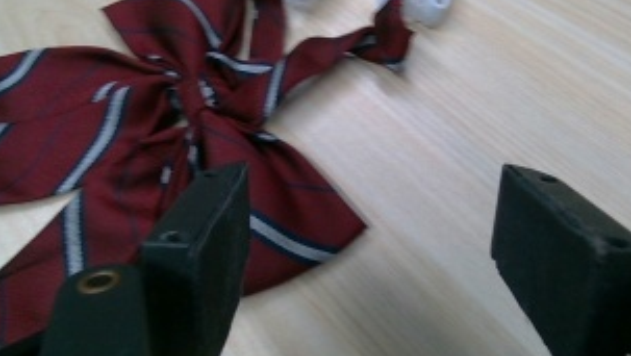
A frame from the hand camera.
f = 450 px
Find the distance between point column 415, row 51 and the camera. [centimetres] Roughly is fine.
16 centimetres

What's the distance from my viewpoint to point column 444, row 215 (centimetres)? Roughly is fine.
14 centimetres

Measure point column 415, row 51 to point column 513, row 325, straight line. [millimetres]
96 millimetres

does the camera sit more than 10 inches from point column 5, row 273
no

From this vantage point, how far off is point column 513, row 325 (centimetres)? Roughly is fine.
13 centimetres

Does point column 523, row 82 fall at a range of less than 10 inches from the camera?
yes

